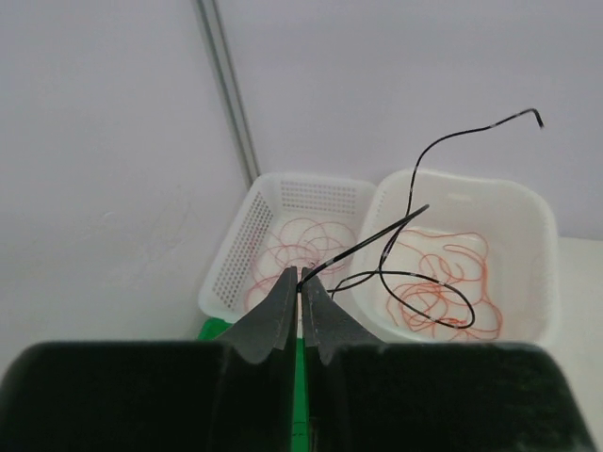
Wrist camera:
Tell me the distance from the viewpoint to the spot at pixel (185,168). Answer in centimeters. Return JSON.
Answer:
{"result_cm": 57.4}
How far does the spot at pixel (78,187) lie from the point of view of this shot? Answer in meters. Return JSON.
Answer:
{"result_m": 0.390}
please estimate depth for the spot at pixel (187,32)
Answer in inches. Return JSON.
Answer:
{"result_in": 21.0}
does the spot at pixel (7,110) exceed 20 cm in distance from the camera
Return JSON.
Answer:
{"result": true}
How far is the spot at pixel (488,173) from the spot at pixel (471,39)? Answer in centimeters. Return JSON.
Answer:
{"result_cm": 25.3}
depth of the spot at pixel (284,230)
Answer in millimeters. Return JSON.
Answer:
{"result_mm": 825}
